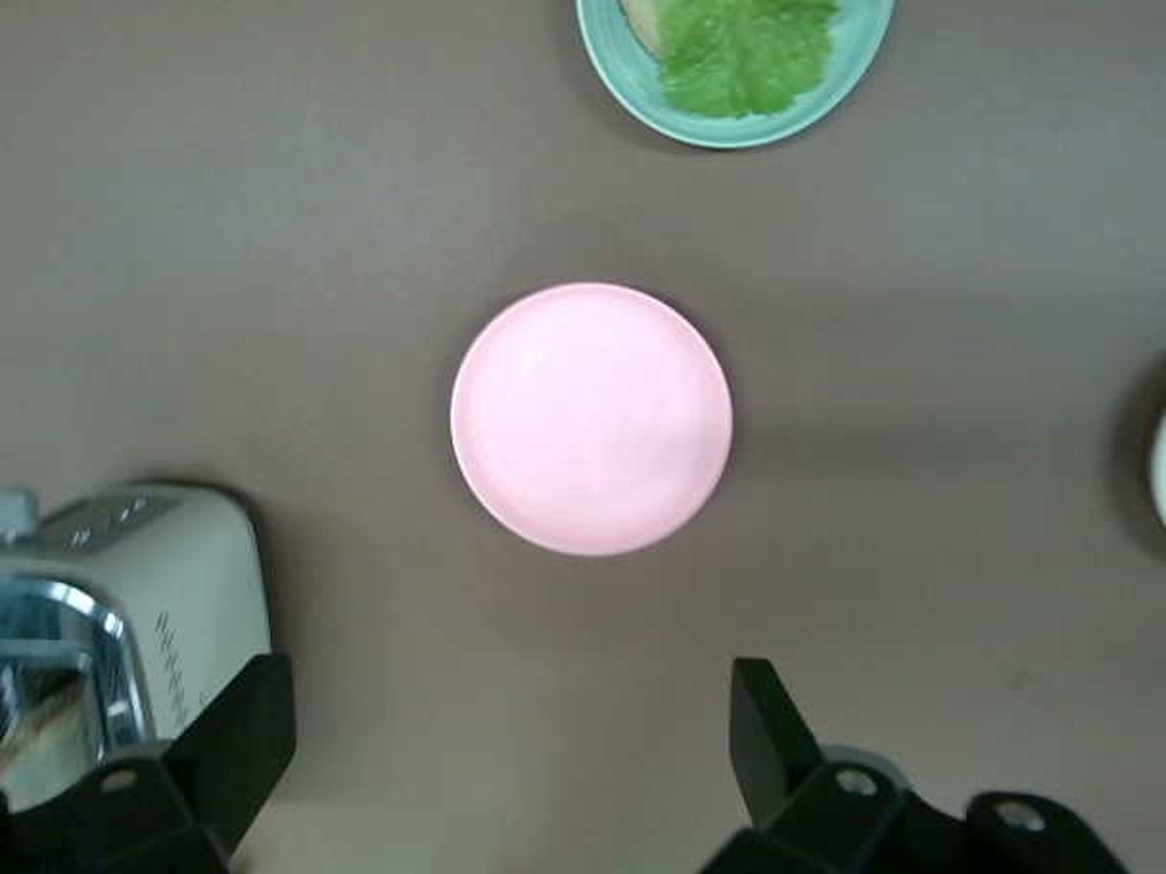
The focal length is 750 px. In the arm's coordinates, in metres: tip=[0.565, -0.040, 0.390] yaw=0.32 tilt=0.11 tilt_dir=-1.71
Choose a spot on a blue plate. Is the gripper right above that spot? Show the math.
Blue plate: pixel (626, 68)
Spot straight below the gripper: (569, 409)
Error right in the picture ≈ 0.042 m
Error up in the picture ≈ 0.231 m
Picture right, in the arm's axes = (cos(yaw), sin(yaw)) = (cos(0.32), sin(0.32)) = (0.949, 0.315)
Picture up, in the arm's axes = (-sin(yaw), cos(yaw)) = (-0.315, 0.949)
Move = error right · picture right + error up · picture up = 0.042 · (0.949, 0.315) + 0.231 · (-0.315, 0.949) = (-0.033, 0.232) m
Goal = tip + move = (0.565, -0.040) + (-0.033, 0.232) = (0.532, 0.192) m
Length of the move = √((-0.033)² + 0.232²) = 0.234 m
Lined up (within 0.02 m)? 0.234 ≥ 0.02, so no
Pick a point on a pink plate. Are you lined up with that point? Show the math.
Pink plate: pixel (593, 403)
Spot straight below the gripper: (569, 409)
Error right in the picture ≈ 0.018 m
Error up in the picture ≈ 0.004 m
Picture right, in the arm's axes = (cos(yaw), sin(yaw)) = (cos(0.32), sin(0.32)) = (0.949, 0.315)
Picture up, in the arm's axes = (-sin(yaw), cos(yaw)) = (-0.315, 0.949)
Move = error right · picture right + error up · picture up = 0.018 · (0.949, 0.315) + 0.004 · (-0.315, 0.949) = (0.016, 0.009) m
Goal = tip + move = (0.565, -0.040) + (0.016, 0.009) = (0.581, -0.031) m
Length of the move = √(0.016² + 0.009²) = 0.018 m
Lined up (within 0.02 m)? 0.018 < 0.02, so yes
